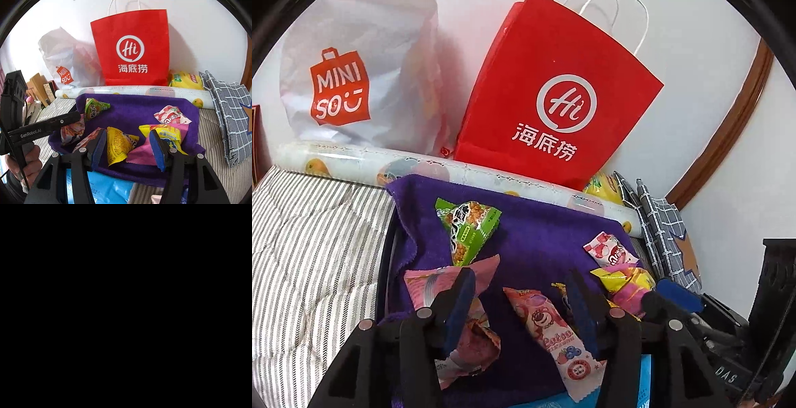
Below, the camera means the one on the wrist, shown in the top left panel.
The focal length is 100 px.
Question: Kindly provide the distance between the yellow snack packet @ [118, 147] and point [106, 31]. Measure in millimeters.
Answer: 301 millimeters

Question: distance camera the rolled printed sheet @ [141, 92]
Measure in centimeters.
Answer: 26.8 centimeters

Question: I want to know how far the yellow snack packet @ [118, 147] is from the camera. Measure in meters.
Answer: 0.141 meters

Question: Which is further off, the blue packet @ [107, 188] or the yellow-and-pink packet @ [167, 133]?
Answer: The yellow-and-pink packet

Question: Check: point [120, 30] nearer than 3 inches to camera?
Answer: No

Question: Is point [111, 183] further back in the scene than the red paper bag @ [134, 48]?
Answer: No

